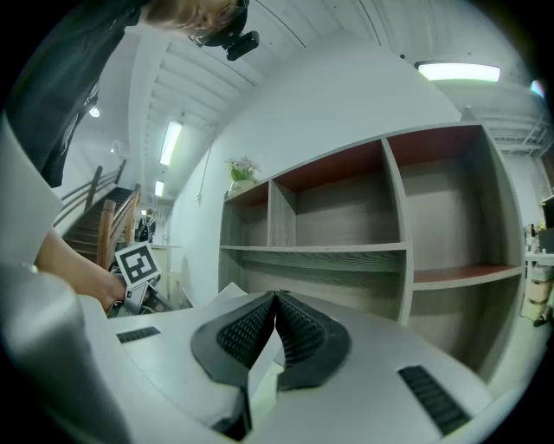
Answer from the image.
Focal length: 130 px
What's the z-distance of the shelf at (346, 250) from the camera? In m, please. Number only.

0.221

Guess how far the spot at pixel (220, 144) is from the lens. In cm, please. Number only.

132.4

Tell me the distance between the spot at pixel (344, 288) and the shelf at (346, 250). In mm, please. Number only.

173

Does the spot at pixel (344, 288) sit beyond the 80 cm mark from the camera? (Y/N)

N

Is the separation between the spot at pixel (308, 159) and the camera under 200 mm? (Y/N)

N

